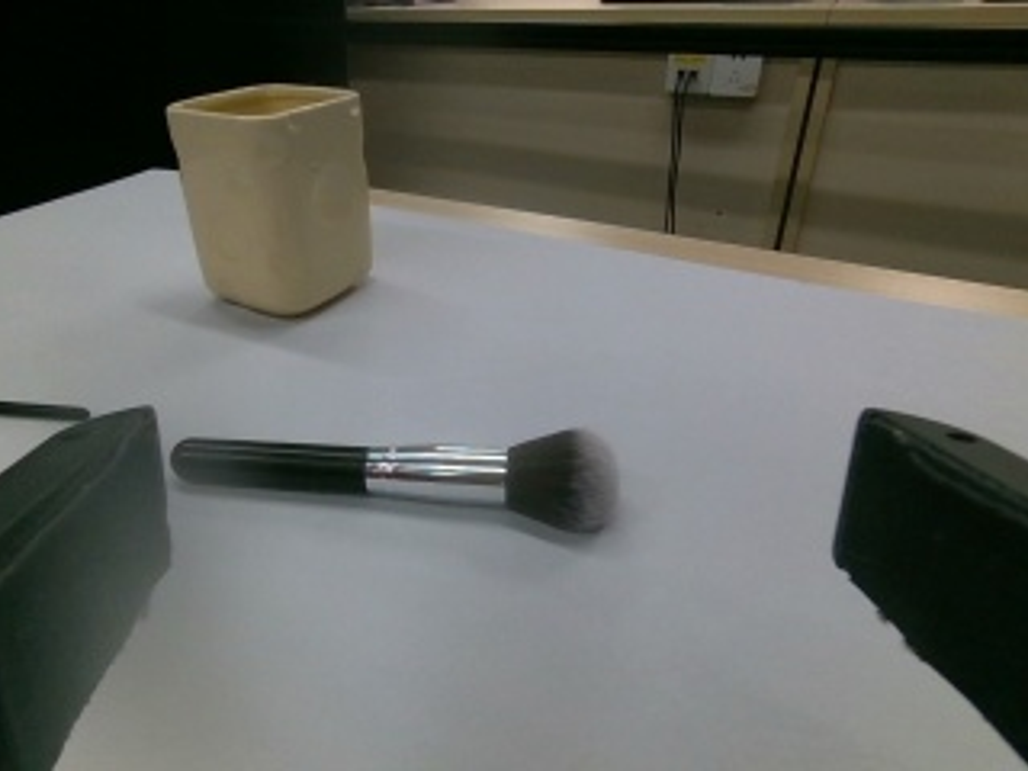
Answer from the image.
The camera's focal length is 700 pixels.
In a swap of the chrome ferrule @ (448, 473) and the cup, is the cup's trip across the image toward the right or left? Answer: right
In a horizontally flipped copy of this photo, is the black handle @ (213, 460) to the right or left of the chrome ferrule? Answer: right
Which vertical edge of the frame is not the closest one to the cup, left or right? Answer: right
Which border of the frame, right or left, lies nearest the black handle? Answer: left
